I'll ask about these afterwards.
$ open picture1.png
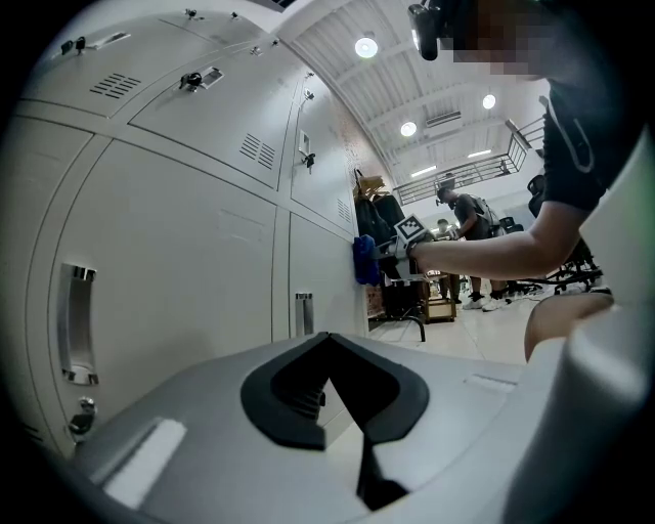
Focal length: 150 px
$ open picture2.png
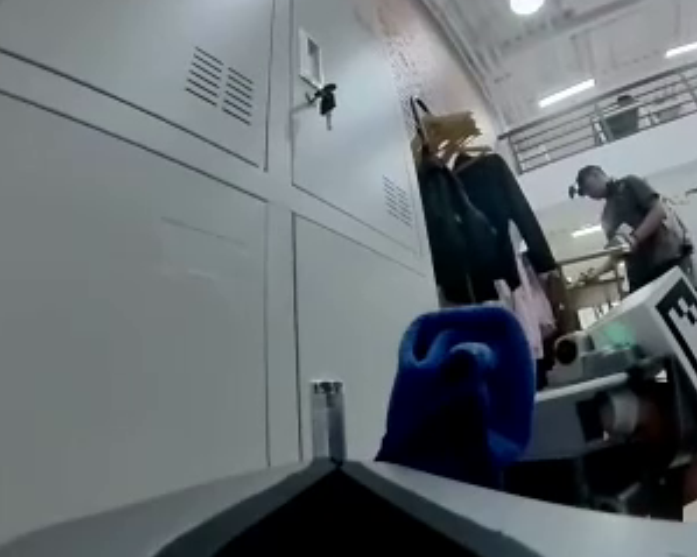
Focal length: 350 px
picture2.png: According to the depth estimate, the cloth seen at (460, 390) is 12.4cm from the camera.
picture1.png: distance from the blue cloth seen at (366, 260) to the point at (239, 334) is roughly 36.9cm
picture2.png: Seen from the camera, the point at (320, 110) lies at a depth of 40.1cm.
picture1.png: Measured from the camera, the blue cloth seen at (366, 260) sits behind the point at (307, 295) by 17.8cm.
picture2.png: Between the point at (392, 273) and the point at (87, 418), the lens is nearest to the point at (87, 418).
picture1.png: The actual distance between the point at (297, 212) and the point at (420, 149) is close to 561.9cm.
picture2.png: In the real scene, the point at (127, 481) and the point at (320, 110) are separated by 40.7cm, point to point.
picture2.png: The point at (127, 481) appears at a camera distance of 14.5cm.
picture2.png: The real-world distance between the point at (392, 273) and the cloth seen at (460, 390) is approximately 30.9cm.
